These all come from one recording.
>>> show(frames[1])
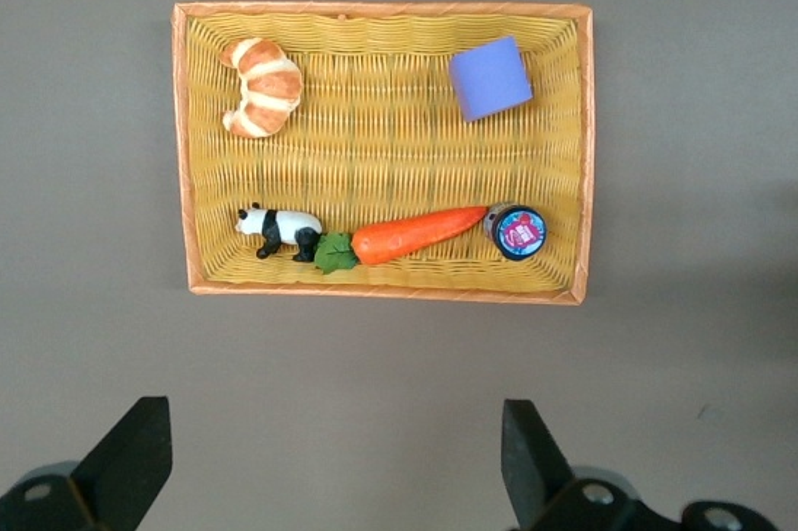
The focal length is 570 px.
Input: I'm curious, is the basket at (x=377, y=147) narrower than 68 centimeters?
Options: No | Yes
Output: Yes
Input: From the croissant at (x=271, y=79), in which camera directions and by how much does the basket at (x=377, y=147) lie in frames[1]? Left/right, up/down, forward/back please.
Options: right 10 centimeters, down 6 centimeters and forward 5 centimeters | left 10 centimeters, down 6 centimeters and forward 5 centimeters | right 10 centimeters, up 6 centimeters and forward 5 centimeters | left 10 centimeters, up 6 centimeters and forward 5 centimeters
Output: right 10 centimeters, down 6 centimeters and forward 5 centimeters
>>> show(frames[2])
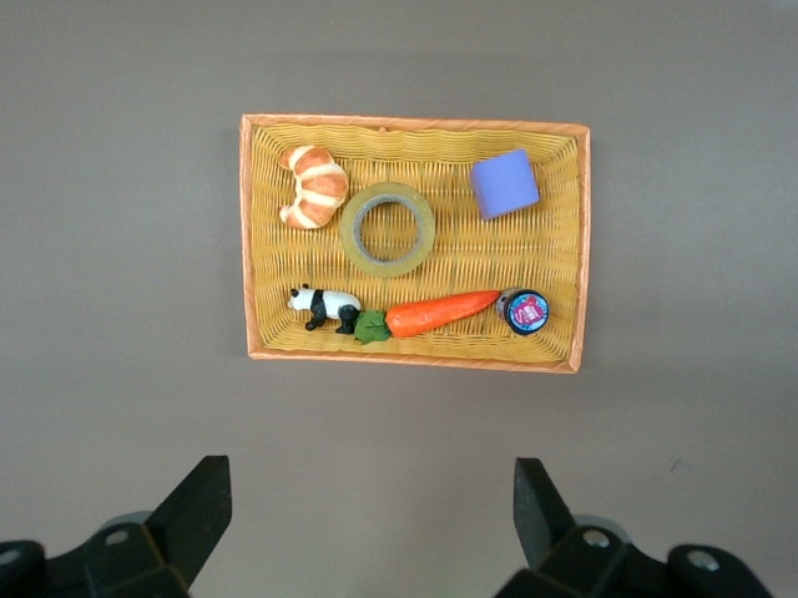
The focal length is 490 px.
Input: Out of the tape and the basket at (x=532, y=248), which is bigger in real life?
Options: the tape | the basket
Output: the basket
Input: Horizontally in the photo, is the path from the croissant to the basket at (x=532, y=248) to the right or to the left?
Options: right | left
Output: right
